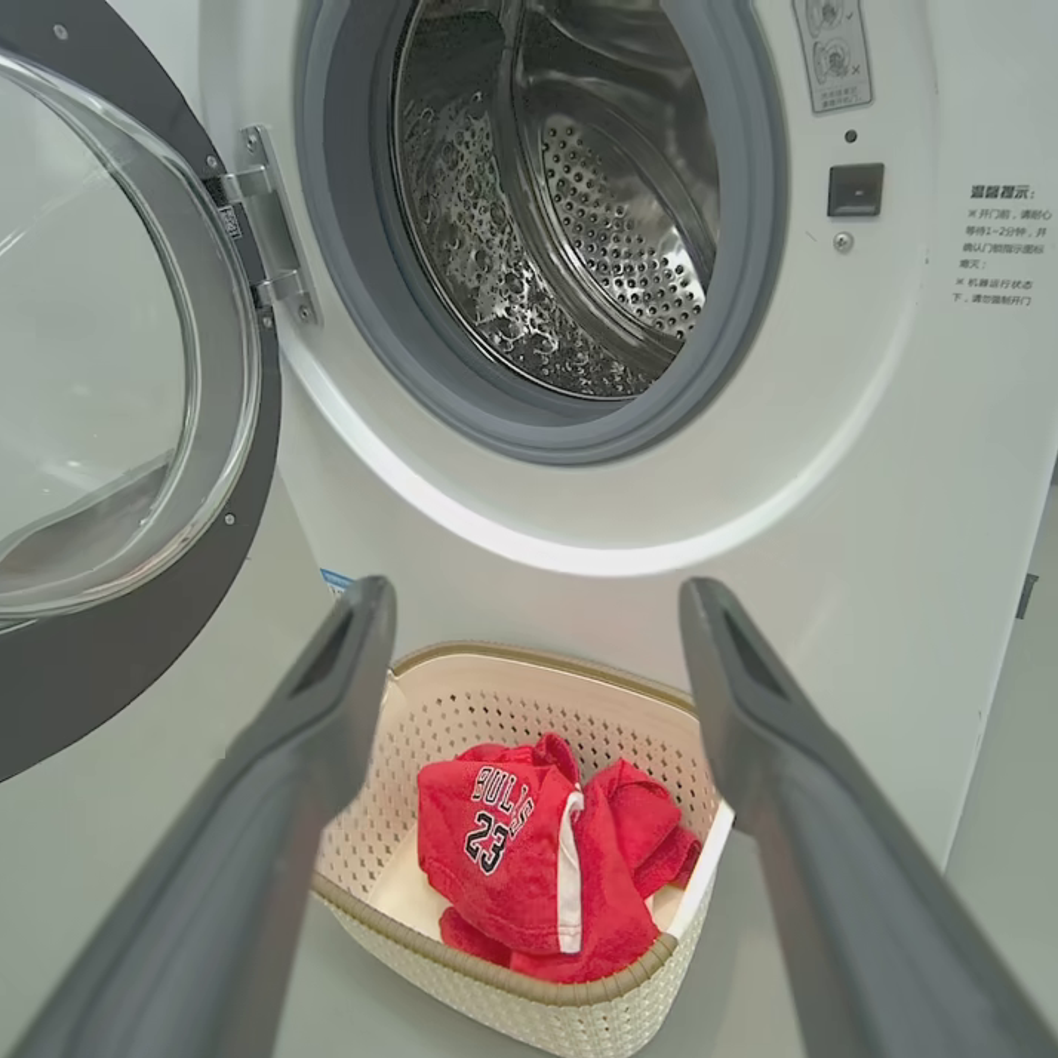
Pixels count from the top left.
**Question:** depth of the basket at x=473, y=694
Roughly is fine. Spell it out.
**Answer:** fifty-eight centimetres

**Question:** depth of the sticker at x=1006, y=242
Roughly is fine. Spell it out.
**Answer:** twenty-five centimetres

**Question:** depth of the big white washing machine at x=618, y=268
Roughly is fine. Spell it out.
**Answer:** seventy-two centimetres

**Question:** Give me a length estimate for the sticker at x=1006, y=242. Roughly is fine. Spell it out.
**Answer:** four centimetres

